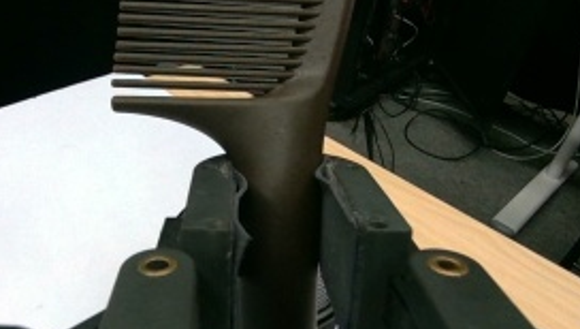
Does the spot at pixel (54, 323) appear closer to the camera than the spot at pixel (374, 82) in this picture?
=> Yes.
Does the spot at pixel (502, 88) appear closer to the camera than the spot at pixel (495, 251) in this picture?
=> No.
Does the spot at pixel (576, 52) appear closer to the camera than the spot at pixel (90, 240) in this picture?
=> No.
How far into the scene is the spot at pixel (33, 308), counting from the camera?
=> That's 0.279 m.
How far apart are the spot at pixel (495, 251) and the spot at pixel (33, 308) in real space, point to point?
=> 0.355 m
